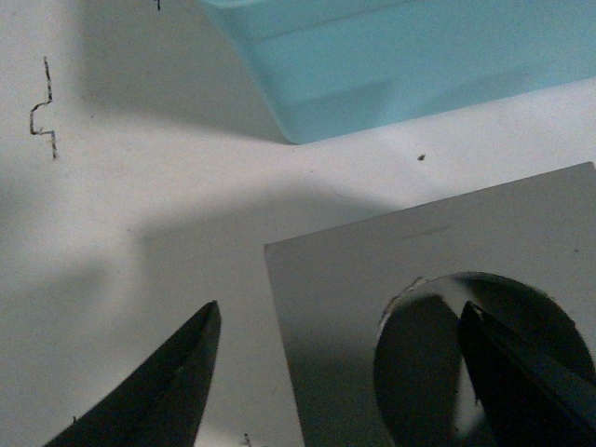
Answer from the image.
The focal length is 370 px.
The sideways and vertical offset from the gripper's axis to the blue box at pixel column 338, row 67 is 0.6 centimeters to the right and 5.3 centimeters up.
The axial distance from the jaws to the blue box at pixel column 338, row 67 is 6.4 centimeters.
